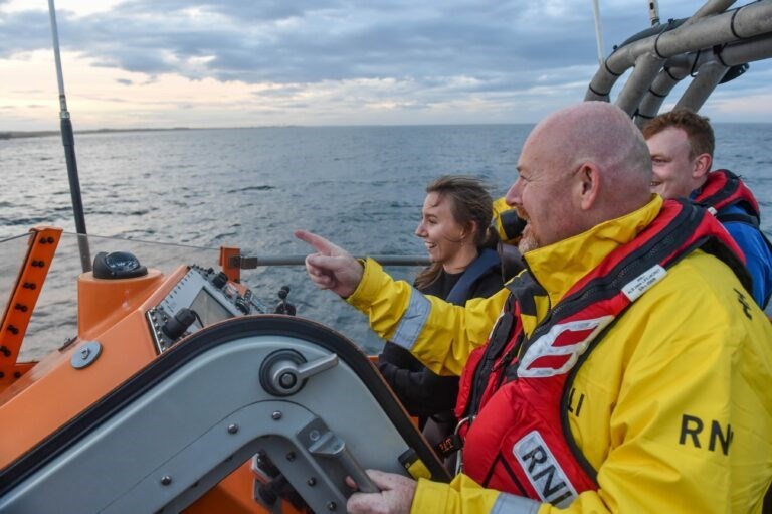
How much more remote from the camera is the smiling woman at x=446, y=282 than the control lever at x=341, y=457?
0.90 m farther.
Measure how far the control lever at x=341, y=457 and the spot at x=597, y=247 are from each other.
Around 0.51 m.
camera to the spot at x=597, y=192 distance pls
Its depth is about 1.34 m.
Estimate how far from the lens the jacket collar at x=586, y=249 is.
Approximately 1.35 m.
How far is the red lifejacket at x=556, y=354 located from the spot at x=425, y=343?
approx 0.53 m
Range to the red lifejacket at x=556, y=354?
Estimated at 1.31 m.
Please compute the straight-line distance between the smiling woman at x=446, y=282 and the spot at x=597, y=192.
They're about 0.94 m apart.
